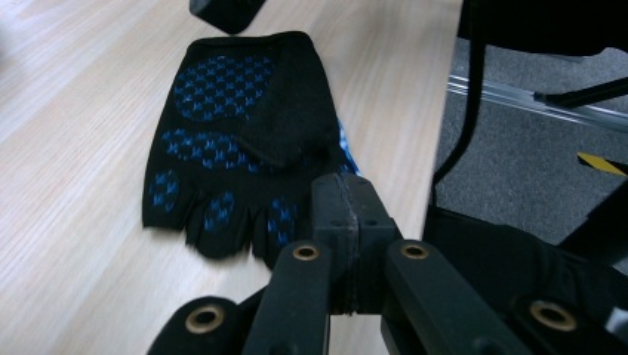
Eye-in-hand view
Is the point at 541,79 in front of the point at 568,195, as seen from the camera? Reply YES or NO.
NO
Where along the depth axis is the point at 277,71, counting from the camera?
Roughly 165 mm
What distance separates the point at 294,110 from the camera?
Roughly 153 mm
Tell me if the point at 24,68 is farther away than the point at 256,124. Reply YES or NO.
YES
Tell me how far into the scene the point at 142,184 sits, measured from the camera.
Roughly 140 mm
